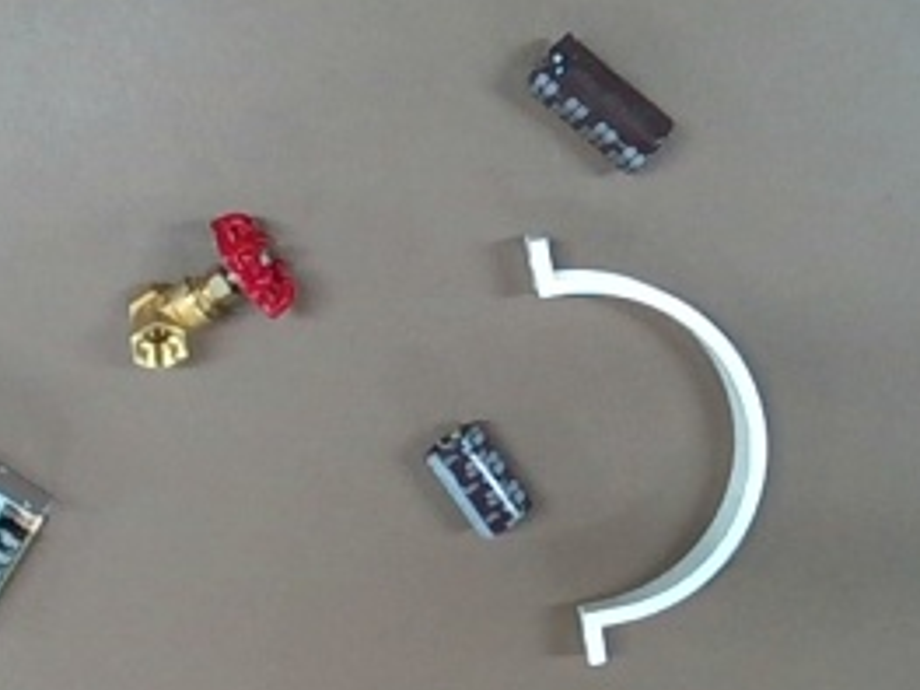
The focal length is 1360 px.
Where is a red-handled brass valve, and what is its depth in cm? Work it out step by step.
Position in the image: (169, 313)
Opposite edges: (129, 324), (274, 254)
Apparent size = √((274 - 129)² + (324 - 254)²) = 161 px
True size ≈ 7.5 cm
Depth = focal length · true size / apparent size = 1360 · 7.5 / 161 = 63.4 cm
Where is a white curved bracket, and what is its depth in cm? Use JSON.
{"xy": [557, 285], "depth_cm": 59.5}
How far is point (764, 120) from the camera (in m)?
0.601
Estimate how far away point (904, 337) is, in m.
0.613
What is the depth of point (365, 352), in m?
0.631
